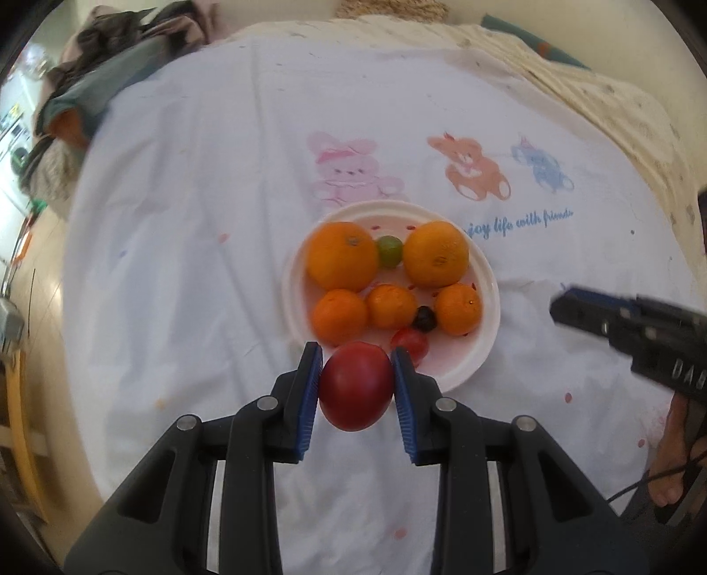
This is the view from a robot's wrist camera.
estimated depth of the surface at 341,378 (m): 0.10
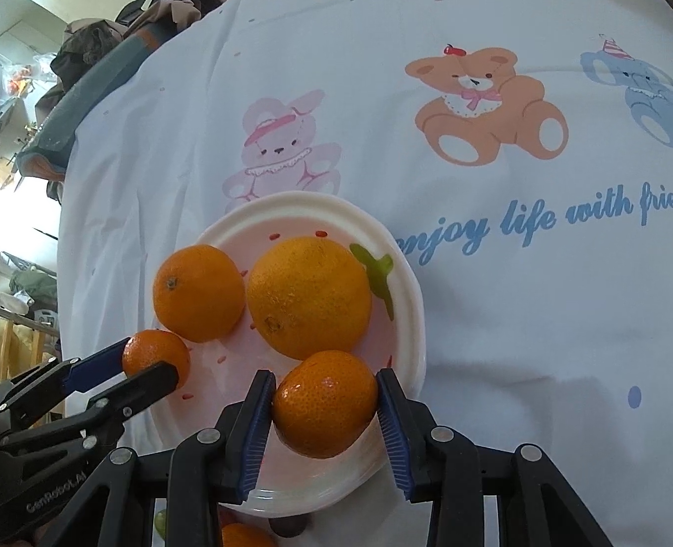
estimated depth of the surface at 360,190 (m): 0.19
